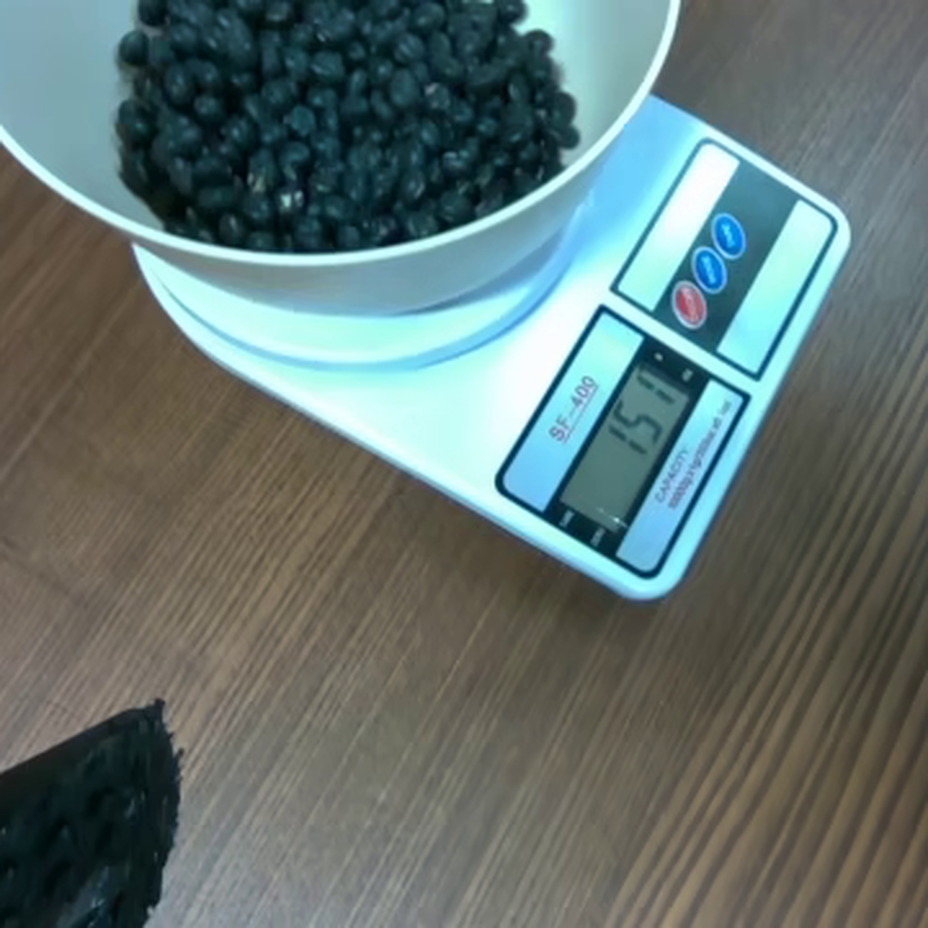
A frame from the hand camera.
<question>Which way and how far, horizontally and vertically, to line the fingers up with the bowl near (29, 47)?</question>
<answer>Jog 0.131 meters to the left and 0.075 meters up.</answer>
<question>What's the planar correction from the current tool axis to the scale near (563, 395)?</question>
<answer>The sideways and vertical offset from the gripper's axis to the scale near (563, 395) is 0.006 meters to the left and 0.020 meters down.</answer>
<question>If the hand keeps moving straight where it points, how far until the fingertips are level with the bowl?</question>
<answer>Approximately 0.148 meters.</answer>
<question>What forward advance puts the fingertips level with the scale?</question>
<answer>0.167 meters in the pointing direction.</answer>
